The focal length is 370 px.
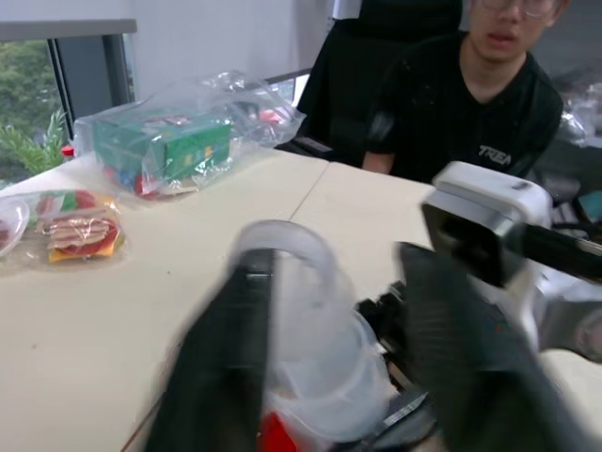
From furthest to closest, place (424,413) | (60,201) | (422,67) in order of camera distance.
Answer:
(422,67) → (60,201) → (424,413)

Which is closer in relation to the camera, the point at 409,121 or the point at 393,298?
the point at 393,298

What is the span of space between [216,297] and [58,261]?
0.40m

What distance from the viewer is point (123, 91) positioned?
91.0cm

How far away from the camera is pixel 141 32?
895 mm

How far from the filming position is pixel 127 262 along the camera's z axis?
1.344 ft

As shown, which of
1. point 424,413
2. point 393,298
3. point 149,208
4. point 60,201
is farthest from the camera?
point 149,208

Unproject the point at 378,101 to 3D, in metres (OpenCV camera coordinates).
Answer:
(0.192, -0.319, 0.923)

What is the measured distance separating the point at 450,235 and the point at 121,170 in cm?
47.7

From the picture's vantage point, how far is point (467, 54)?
852 millimetres

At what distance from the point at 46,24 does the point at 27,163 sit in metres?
0.33

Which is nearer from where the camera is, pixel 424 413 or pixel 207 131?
pixel 424 413

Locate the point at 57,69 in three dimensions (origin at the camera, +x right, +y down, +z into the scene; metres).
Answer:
(-0.602, -0.396, 0.903)

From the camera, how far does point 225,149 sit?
0.62 meters

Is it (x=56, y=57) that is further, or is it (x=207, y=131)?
(x=56, y=57)

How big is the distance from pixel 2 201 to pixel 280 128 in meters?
0.44

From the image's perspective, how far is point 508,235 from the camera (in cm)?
14.5

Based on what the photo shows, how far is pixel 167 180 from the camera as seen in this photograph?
1.688 feet

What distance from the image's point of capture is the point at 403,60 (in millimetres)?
894

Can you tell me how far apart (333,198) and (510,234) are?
459mm

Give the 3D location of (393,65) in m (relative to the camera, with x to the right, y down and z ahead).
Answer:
(0.226, -0.402, 0.906)

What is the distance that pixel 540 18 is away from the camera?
724 mm

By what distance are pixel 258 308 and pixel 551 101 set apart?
3.430ft
